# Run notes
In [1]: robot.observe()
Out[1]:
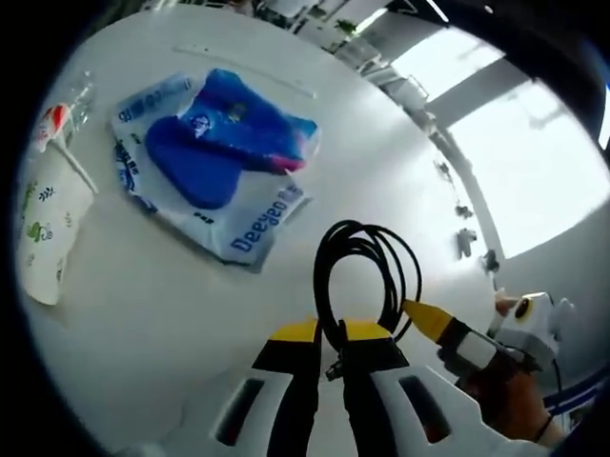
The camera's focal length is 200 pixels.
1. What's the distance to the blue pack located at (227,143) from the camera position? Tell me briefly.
That's 5.8 in.
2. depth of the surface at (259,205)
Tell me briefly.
Estimated at 6.2 in.
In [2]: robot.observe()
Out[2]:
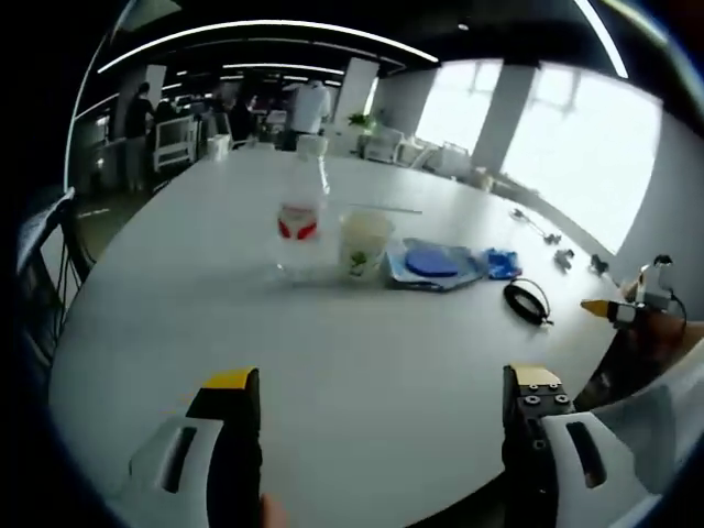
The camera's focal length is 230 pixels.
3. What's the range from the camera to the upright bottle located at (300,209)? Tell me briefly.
It's about 9.0 in away.
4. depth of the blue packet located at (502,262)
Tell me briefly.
Estimated at 18.9 in.
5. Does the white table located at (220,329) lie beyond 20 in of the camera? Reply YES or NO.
NO.
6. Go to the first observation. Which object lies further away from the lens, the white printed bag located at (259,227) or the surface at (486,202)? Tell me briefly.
Probably the surface at (486,202).
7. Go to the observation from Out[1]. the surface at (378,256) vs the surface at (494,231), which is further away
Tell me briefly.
The surface at (494,231) is further away.
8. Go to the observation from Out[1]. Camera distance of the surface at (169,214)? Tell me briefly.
Estimated at 4.2 in.
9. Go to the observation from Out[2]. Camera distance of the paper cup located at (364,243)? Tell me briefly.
Approximately 11.0 in.
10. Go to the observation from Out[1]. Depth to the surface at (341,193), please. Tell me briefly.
It's 9.8 in away.
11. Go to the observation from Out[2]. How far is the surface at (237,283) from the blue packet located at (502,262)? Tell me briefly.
My estimate is 20.3 in.
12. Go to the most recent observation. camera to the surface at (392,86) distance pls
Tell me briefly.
Maybe 181.6 in.
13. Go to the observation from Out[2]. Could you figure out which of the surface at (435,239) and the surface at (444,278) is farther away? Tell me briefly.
My answer is the surface at (435,239).
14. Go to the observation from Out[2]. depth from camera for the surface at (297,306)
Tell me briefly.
It's roughly 10.2 in from the lens.
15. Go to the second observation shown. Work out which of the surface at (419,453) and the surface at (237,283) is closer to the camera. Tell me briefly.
The surface at (419,453) is closer.
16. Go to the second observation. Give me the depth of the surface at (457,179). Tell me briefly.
I'd estimate 88.9 in.
